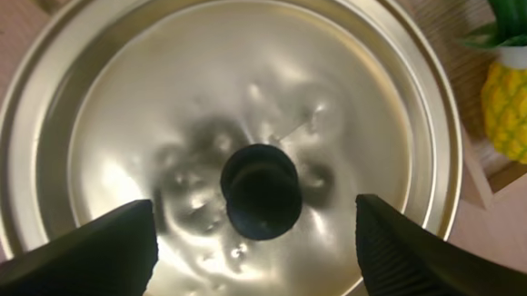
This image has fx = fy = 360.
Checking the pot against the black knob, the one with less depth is the black knob.
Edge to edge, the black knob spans 0.9 inches.
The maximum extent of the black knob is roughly 1.3 inches.
